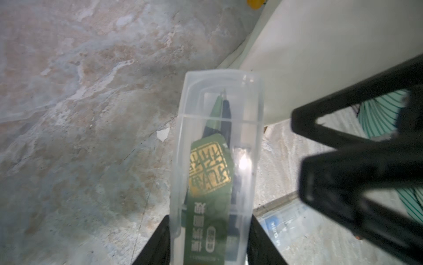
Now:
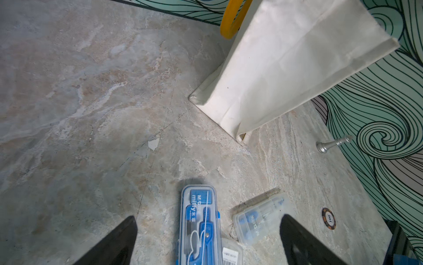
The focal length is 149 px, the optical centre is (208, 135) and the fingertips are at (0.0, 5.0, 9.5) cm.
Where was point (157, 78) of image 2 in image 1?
[169, 56]
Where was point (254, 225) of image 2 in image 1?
[275, 234]
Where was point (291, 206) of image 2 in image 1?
[317, 213]
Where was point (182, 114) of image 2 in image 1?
[197, 100]
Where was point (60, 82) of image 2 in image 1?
[58, 57]
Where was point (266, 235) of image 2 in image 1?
[288, 245]
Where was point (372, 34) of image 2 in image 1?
out of view
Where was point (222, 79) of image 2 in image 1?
[247, 59]
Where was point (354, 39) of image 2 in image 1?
out of view
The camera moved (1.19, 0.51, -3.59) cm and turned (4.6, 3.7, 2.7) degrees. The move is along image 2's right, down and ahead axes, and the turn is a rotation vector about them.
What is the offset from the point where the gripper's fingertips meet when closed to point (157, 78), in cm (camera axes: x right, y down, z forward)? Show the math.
Same point in image 1: (169, 56)
Lens distortion: small
Corrected for the turn = (169, 56) rotated by (-4.6, -3.7, -2.7) degrees = (157, 71)
Disparity in y = 71 - 78 = -7 px, too small to triangulate
Depth ≈ 28.1 cm
Right of the camera ≈ -9.6 cm
Down from the camera ≈ -10.1 cm
From the fingertips = (right, down, depth) - fingertips = (-9.6, -10.1, 28.1) - (0.0, 5.0, 9.5) = (-9.6, -15.1, 18.6) cm
Is that point where the fingertips would close? no
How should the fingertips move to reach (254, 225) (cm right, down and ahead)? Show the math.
Same point in image 1: (275, 234)
Lens distortion: small
Corrected for the turn = (275, 234) rotated by (-4.6, -3.7, -2.7) degrees = (272, 246)
Disparity in y = 246 - 225 = 21 px
Pixels from centre = 246 - 135 = 111 px
Depth = (focal length × move down - pixels from centre × move ahead) / disparity = (149 × 0.51 - 111 × (-3.59)) / 21 = (75.99 - (-398.49)) / 21 = 474.48 / 21 = 22.6 cm
Right of the camera ≈ 7.0 cm
Down from the camera ≈ 12.9 cm
From the fingertips = (right, down, depth) - fingertips = (7.0, 12.9, 22.6) - (0.0, 5.0, 9.5) = (7.0, 7.9, 13.1) cm
Is that point where the fingertips would close? no
